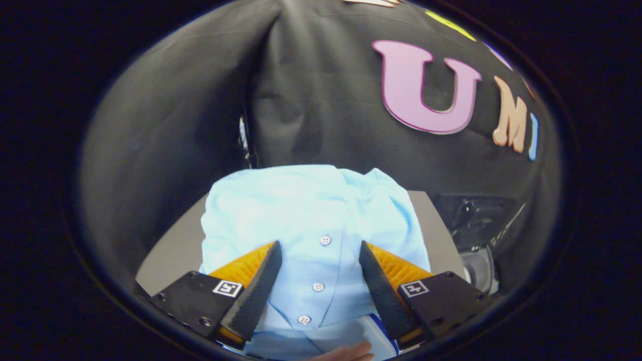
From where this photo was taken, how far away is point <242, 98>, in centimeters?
29.8
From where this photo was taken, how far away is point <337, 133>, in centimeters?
41.5
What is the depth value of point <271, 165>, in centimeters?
45.7
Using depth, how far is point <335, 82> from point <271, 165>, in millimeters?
314
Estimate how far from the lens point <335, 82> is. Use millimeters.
327
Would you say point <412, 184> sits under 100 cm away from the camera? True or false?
true
